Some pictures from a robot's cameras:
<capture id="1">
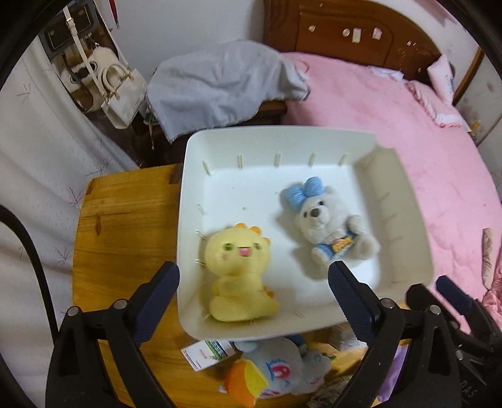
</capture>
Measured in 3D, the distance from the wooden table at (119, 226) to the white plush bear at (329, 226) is 32 cm.
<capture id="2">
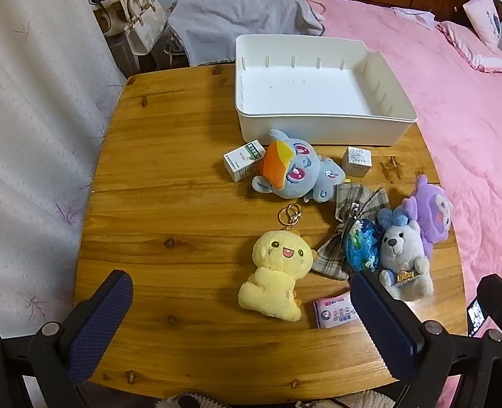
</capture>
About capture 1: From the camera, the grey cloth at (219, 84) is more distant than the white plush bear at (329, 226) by 33 cm.
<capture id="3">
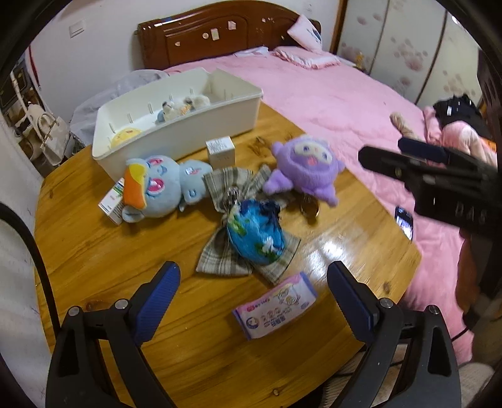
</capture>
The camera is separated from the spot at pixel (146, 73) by 64 cm.
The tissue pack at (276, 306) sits 18 cm from the camera.
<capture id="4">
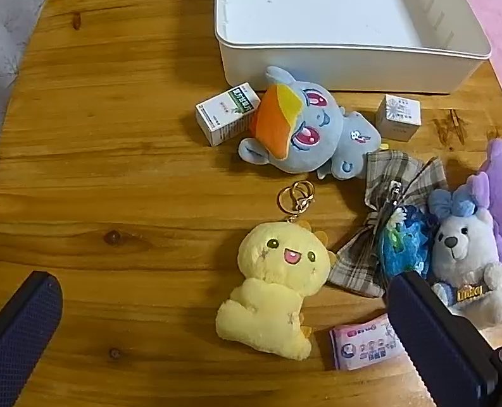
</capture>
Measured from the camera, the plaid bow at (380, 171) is 35 cm away.
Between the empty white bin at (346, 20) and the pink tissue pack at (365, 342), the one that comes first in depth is the pink tissue pack.
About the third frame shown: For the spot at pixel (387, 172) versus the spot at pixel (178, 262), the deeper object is the spot at pixel (178, 262).
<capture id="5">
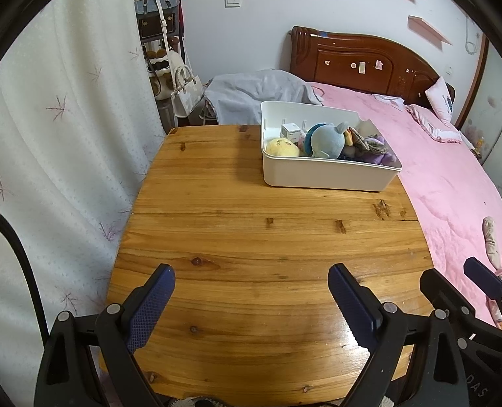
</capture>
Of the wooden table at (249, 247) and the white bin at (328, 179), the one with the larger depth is the white bin.
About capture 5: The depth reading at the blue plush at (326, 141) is 37 cm.
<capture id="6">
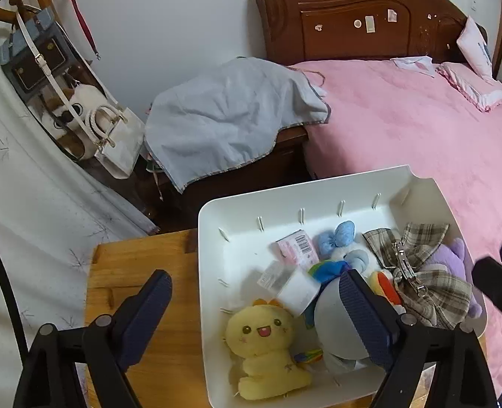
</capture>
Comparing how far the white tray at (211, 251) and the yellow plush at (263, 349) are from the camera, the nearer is the yellow plush.
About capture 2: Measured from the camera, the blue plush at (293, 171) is 35 cm away.
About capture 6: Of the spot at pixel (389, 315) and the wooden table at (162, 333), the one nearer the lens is the spot at pixel (389, 315).
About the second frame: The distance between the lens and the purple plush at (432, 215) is 31 cm.
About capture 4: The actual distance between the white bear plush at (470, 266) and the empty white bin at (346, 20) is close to 35 cm.
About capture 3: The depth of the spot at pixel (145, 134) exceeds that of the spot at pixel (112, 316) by 18 cm.
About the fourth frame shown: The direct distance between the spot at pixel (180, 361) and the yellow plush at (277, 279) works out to 12 cm.
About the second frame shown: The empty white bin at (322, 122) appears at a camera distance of 37 cm.
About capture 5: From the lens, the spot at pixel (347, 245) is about 33 cm away.
